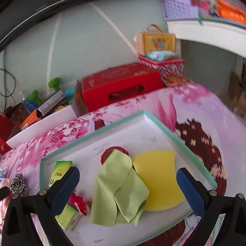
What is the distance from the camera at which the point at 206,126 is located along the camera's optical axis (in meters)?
0.23

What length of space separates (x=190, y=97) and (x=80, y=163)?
37.4cm

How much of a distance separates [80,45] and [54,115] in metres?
0.42

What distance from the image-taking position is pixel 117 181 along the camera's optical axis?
167 mm

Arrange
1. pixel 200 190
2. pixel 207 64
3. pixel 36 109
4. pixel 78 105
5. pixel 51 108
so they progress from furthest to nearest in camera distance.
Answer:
pixel 207 64, pixel 78 105, pixel 51 108, pixel 36 109, pixel 200 190

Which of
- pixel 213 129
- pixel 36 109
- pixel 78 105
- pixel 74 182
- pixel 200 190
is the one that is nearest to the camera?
pixel 200 190

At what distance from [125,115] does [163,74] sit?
1.180ft

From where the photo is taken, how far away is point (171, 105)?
31.5cm

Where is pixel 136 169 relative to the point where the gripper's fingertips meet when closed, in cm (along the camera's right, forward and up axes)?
(1.5, 4.9, -2.6)

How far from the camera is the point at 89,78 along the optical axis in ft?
1.76

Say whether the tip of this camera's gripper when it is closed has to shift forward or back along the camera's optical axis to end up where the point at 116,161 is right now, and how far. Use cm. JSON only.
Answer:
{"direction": "forward", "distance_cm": 6.6}

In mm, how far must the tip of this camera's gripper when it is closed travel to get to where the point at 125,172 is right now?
62

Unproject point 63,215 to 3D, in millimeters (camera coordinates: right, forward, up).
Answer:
(-103, 131, -151)

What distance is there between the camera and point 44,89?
57.2cm

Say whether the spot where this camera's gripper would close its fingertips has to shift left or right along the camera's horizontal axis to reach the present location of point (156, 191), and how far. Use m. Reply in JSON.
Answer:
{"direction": "right", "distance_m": 0.042}

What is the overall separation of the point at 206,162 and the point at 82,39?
0.72 meters

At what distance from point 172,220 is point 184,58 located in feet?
3.11

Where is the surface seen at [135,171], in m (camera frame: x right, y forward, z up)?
(0.019, 0.175, -0.077)

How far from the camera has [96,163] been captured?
0.753ft

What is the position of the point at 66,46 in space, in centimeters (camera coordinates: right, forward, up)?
(-30.6, 48.1, 42.2)

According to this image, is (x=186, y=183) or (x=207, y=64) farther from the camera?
(x=207, y=64)

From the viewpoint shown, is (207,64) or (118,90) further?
(207,64)

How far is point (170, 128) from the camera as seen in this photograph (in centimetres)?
25.7

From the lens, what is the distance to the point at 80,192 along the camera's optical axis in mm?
185

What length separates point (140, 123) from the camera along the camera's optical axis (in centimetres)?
29.1

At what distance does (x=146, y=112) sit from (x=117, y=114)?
0.09 metres

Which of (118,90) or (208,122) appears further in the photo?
(118,90)
